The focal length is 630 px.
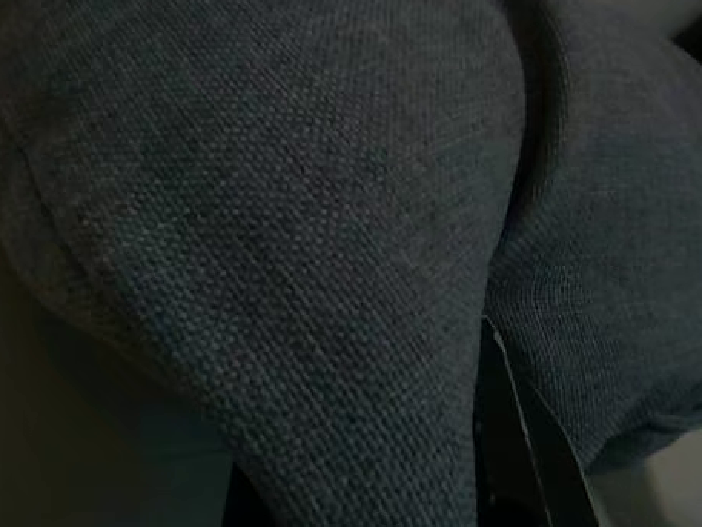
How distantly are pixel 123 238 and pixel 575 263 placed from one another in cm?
7.0

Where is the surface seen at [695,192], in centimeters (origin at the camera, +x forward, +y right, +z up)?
(12.3, 6.7, 1.4)

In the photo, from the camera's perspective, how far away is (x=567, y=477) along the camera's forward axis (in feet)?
0.226

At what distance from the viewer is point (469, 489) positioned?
6.2 centimetres

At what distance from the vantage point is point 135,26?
7.7 centimetres

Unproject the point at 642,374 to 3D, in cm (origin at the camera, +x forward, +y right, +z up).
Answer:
(10.6, 4.9, -1.8)

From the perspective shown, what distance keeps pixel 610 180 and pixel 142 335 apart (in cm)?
8.2

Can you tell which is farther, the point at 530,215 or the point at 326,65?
the point at 530,215

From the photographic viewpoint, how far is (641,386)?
4.15 inches

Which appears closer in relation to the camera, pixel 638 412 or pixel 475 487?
pixel 475 487

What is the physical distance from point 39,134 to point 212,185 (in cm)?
3.1

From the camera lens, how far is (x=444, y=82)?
0.083 meters

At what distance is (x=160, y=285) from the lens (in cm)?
6.2

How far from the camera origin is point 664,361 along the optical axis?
0.109 metres

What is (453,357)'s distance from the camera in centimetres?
6.5

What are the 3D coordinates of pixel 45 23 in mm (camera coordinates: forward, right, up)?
(85, -43, 34)

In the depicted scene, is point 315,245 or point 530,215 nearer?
point 315,245

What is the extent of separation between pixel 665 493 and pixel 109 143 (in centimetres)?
34.8

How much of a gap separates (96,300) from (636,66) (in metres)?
0.109

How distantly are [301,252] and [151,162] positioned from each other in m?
0.020

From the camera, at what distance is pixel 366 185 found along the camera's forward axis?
6.6 cm
